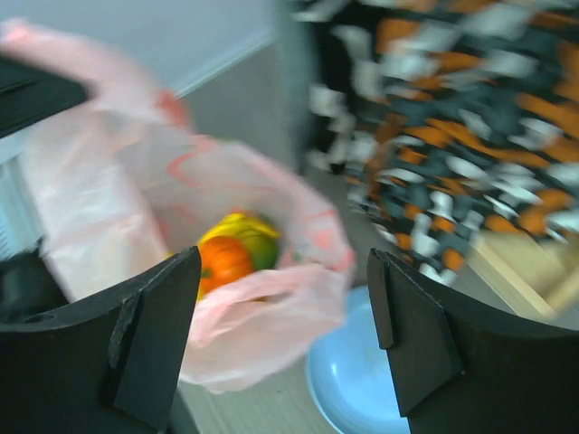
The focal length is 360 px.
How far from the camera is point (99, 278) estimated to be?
361mm

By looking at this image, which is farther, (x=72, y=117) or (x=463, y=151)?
(x=463, y=151)

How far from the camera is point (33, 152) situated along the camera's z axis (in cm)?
29.7

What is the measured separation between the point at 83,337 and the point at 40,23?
60.4 centimetres

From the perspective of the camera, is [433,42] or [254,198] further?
[254,198]

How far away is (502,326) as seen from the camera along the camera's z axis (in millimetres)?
70

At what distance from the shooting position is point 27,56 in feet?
0.760

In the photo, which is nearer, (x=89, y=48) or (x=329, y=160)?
(x=89, y=48)

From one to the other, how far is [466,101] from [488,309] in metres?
0.240

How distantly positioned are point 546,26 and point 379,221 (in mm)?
260

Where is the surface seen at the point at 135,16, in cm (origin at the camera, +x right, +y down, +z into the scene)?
(-24.7, -31.7, 55.6)

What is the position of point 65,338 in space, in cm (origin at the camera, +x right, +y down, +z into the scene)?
(-4.0, 2.2, 6.2)

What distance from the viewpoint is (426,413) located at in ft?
0.298

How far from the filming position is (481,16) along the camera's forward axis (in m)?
0.183

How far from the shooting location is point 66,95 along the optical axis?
0.247 m

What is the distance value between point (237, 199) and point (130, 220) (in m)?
0.155

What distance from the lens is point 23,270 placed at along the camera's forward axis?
420 mm

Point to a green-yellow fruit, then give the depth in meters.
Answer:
(260,250), 0.465 meters
